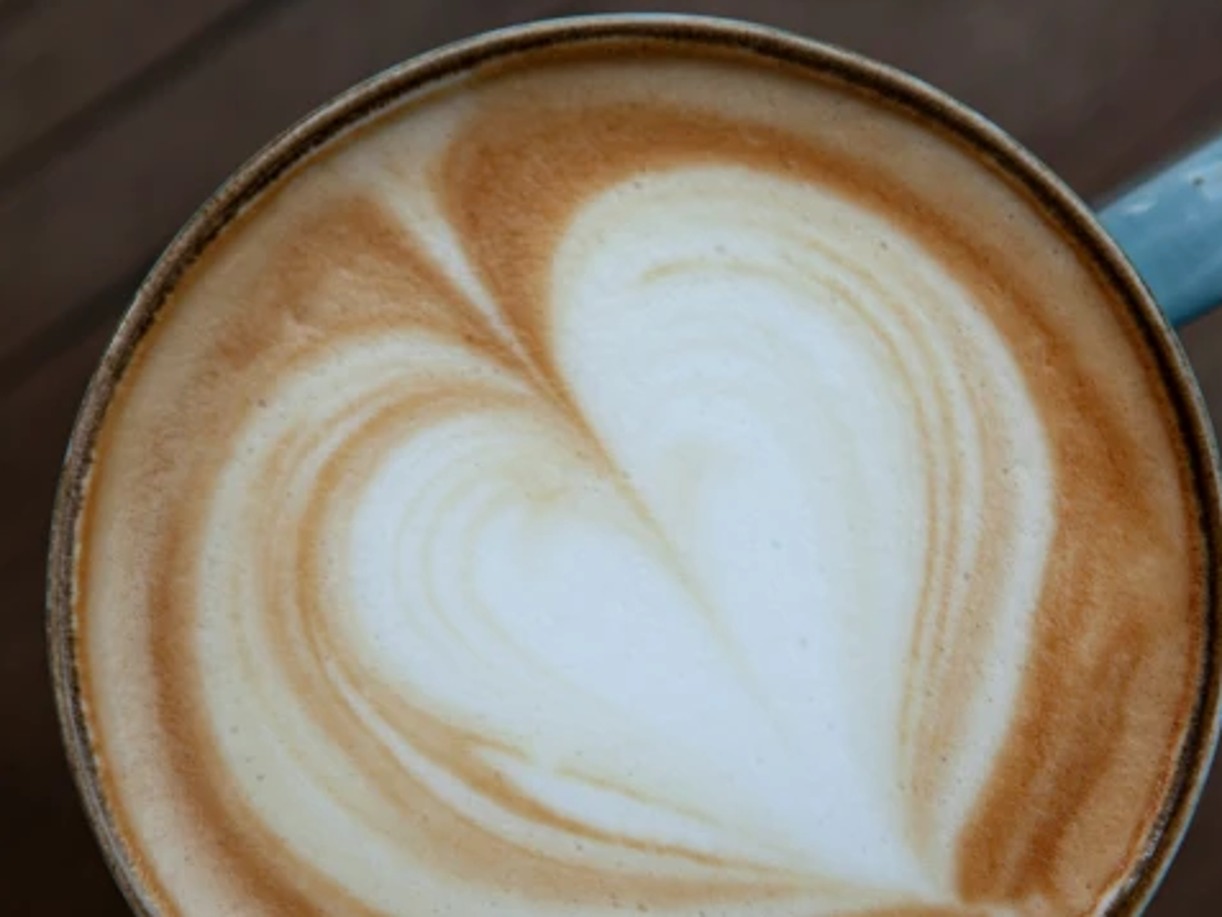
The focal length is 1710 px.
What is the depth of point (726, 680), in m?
0.141
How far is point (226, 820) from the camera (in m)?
0.140
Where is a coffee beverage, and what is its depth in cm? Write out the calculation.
Location: (641, 605)
Endpoints: (78, 738), (1195, 462)
Size in the image = sqrt((1195 - 78)^2 + (738 - 462)^2) = 1151 px
Physical size ≈ 9.4 cm
Distance from the camera = focal length * physical size / size in the image = 1710 * 9.4 / 1151 = 14.0 cm
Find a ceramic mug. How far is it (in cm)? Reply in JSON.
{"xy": [1123, 242], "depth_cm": 14.2}
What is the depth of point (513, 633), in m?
0.141
